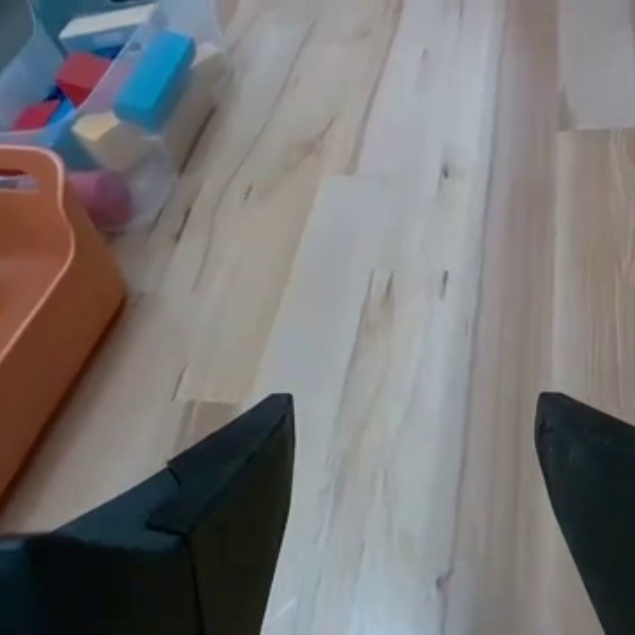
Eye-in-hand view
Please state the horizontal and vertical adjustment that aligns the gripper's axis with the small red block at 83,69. You'd move 19.1 cm left and 8.4 cm up.
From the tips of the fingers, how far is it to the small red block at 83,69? I estimate 36.9 cm.
